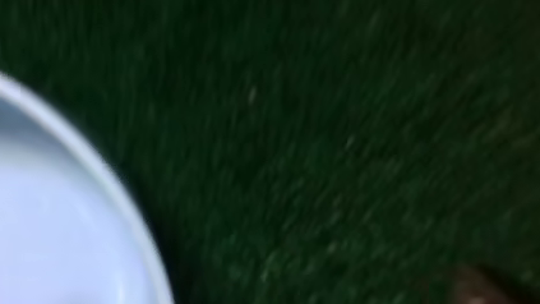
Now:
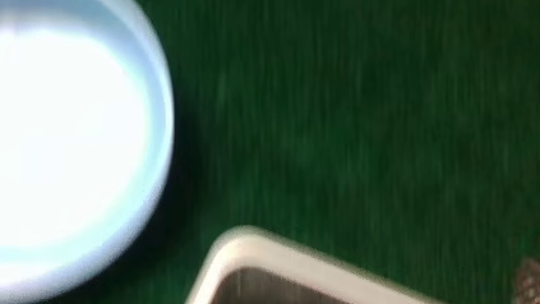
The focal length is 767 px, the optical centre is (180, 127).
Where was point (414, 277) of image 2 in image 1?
out of view
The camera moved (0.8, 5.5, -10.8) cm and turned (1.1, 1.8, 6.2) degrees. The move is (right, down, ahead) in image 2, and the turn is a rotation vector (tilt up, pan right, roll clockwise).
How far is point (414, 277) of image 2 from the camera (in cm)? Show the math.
Match in image 1: out of view, so can't triangulate
Depth: about 30.0 cm
